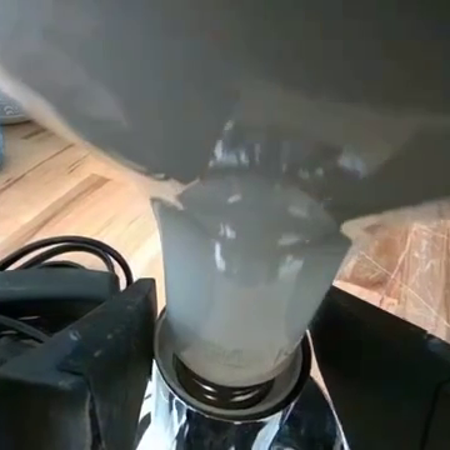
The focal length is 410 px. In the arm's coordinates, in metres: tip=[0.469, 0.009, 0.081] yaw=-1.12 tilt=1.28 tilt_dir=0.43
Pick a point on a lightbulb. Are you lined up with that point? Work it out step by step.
Lightbulb: pixel (239, 288)
Going straight down, the gripper lands at: (200, 443)
Error right in the picture ~ -0.003 m
Error up in the picture ~ -0.027 m, ignoring height (the point only appears above the landing spot because of the viewpoint)
Picture right, in the arm's axes = (cos(yaw), sin(yaw)) = (cos(-1.12), sin(-1.12)) = (0.436, -0.900)
Picture up, in the arm's axes = (-sin(yaw), cos(yaw)) = (0.900, 0.436)
Move = error right * picture right + error up * picture up = -0.003 * (0.436, -0.900) + (-0.027) * (0.900, 0.436) = (-0.026, -0.009) m
Target = tip + move = (0.469, 0.009) + (-0.026, -0.009) = (0.443, 0.000) m
Distance to move = sqrt((-0.026)**2 + (-0.009)**2) = 0.028 m
Lined up (within 0.02 m)? 0.028 >= 0.02, so no
